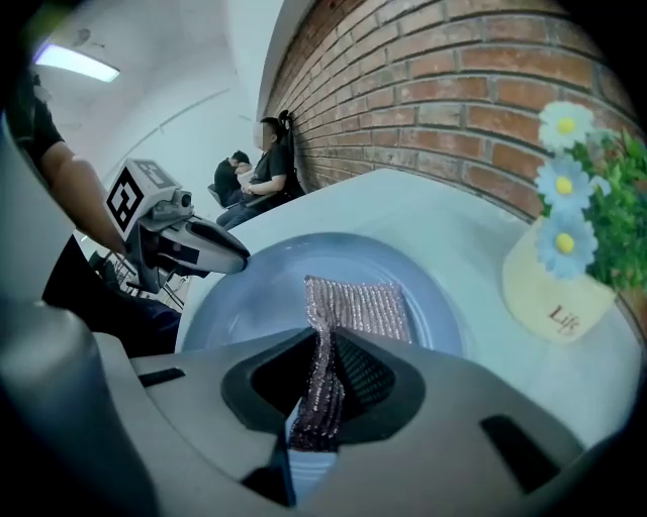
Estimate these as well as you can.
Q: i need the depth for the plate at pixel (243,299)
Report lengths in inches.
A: approx. 6.7 in
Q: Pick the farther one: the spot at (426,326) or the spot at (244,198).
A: the spot at (244,198)
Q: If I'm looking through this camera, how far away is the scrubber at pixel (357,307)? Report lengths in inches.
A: approx. 4.7 in
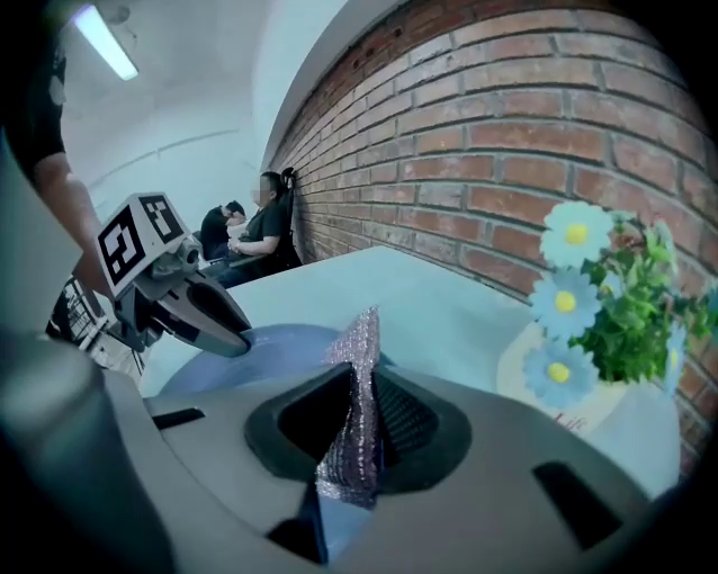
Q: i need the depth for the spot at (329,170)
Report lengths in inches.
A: approx. 25.9 in
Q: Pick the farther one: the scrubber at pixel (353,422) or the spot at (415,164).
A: the spot at (415,164)
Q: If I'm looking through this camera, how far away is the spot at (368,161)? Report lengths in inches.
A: approx. 17.7 in
